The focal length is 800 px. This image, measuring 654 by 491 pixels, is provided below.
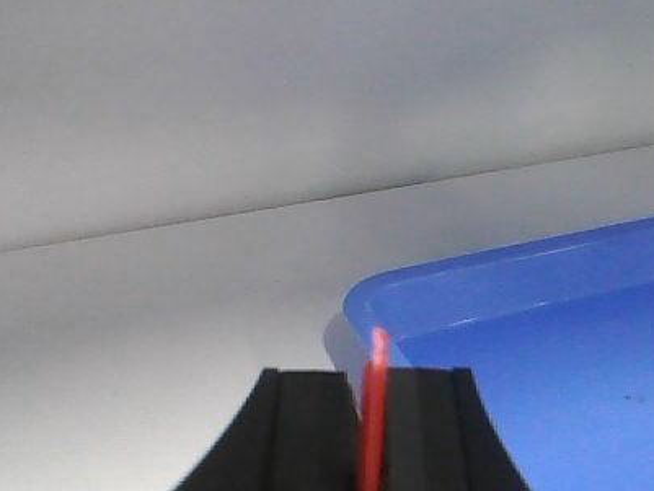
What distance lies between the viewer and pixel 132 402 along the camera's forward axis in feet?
1.301

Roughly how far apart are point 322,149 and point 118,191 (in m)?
0.148

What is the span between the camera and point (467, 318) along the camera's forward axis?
0.428m

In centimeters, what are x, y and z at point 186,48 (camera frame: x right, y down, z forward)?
(-9.3, -13.2, 54.1)

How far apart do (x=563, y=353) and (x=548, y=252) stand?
6.6 cm

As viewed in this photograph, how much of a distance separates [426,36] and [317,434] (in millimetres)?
519

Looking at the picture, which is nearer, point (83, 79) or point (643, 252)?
point (643, 252)

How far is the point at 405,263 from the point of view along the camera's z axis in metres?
0.503

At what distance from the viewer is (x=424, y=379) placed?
0.367 feet

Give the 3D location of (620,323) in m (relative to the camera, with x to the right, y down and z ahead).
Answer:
(0.154, 0.041, 0.418)

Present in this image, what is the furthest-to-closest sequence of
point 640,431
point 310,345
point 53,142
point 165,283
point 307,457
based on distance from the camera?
point 53,142
point 165,283
point 310,345
point 640,431
point 307,457

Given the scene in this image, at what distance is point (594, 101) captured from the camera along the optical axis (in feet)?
2.116

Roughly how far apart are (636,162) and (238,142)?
1.038ft

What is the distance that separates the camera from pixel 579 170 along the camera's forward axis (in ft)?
2.055

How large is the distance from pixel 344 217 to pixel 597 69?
24.5cm

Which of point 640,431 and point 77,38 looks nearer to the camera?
point 640,431

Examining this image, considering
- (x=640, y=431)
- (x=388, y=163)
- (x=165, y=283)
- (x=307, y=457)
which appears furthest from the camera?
(x=388, y=163)

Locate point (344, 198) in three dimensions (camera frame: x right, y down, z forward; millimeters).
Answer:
(14, -36, 605)

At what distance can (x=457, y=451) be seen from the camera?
0.097 meters

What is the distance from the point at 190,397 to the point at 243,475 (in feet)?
1.025

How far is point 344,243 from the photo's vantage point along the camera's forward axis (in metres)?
0.535

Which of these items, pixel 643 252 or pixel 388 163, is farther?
pixel 388 163

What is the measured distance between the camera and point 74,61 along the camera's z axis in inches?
20.67
